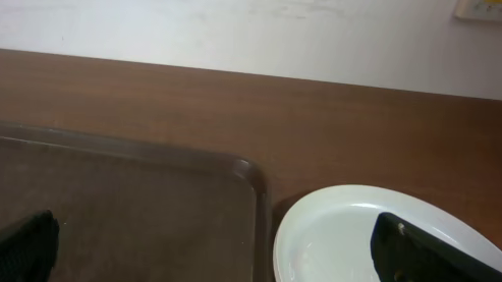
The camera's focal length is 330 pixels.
<question>Need the left-right offset of the glossy white plate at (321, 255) wrt the fingertips. In centimeters, please. A rough figure will do.</question>
<answer>right by 9</answer>
<question>In the gripper frame, how far must I translate up or down so I'm aligned with the glossy white plate? In centimeters, please. A rough figure will do.</question>
<answer>down by 16</answer>
